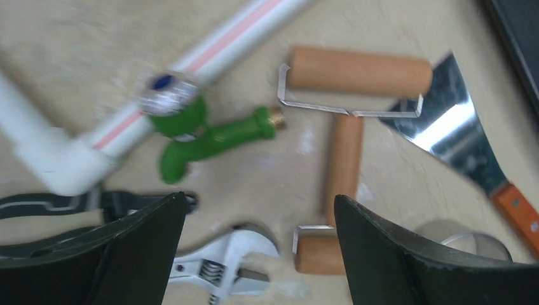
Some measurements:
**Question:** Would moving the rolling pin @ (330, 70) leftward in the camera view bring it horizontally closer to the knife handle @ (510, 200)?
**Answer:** no

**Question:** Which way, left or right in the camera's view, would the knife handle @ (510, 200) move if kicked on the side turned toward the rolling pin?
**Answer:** right

